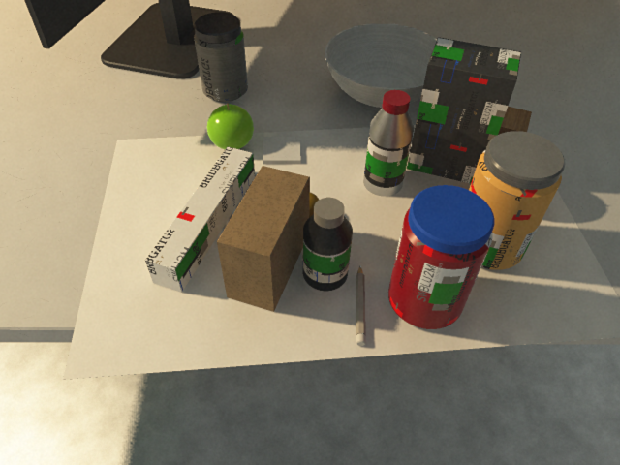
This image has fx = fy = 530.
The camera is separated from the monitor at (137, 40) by 90.5 centimeters.
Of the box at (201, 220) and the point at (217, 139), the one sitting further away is the point at (217, 139).
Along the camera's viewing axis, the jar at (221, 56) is 74.4 centimeters out.
